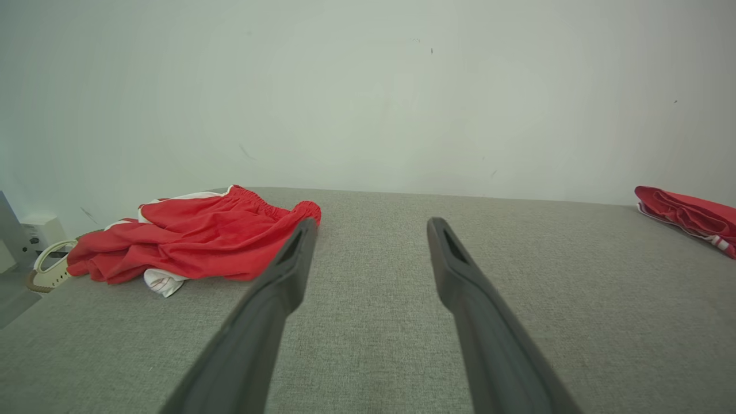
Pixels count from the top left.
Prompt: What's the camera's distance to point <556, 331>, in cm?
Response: Estimated at 22.5 cm.

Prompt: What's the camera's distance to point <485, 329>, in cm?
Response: Estimated at 6.4 cm.

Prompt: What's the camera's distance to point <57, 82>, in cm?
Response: Estimated at 57.3 cm.

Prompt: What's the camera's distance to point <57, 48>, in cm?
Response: Estimated at 54.7 cm.

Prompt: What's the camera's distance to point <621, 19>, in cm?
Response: Estimated at 51.1 cm.

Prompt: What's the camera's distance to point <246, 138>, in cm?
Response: Estimated at 61.2 cm.

